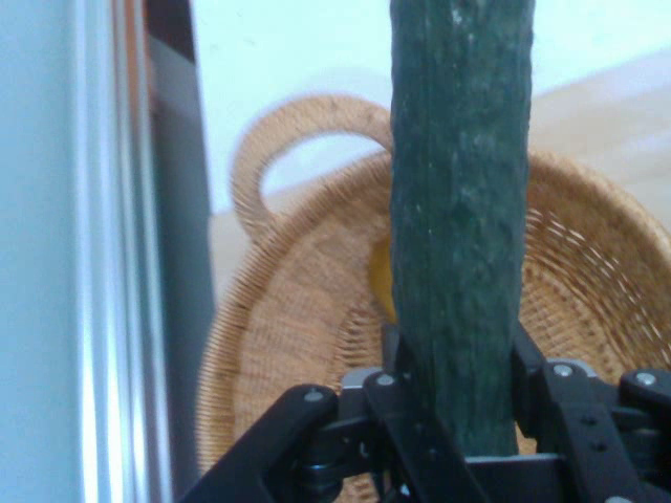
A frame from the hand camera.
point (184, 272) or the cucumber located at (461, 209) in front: The cucumber located at (461, 209).
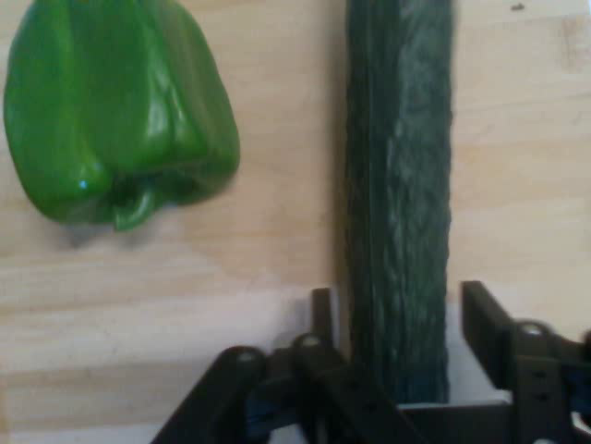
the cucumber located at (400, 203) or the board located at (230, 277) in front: The cucumber.
